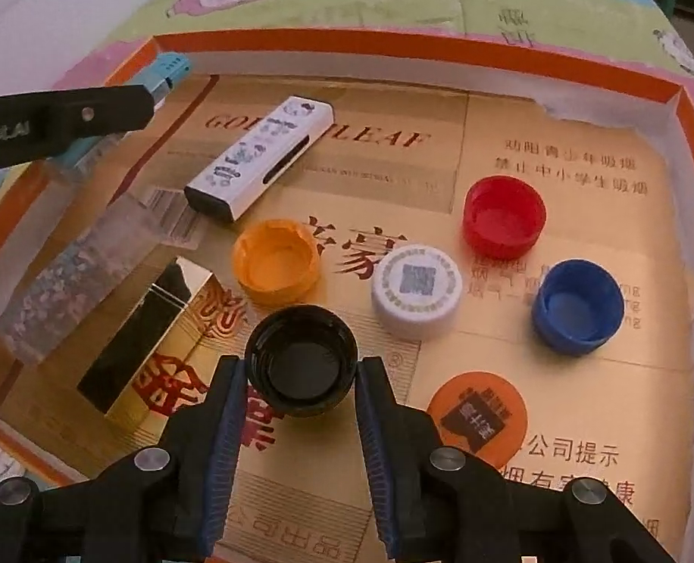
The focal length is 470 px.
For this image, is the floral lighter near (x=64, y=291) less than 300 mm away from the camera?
Yes
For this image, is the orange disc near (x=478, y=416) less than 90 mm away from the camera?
No
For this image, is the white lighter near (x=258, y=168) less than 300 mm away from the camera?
Yes
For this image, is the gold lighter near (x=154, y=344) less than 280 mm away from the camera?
Yes
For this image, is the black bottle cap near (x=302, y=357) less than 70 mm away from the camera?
No
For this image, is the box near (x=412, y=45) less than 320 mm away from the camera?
Yes
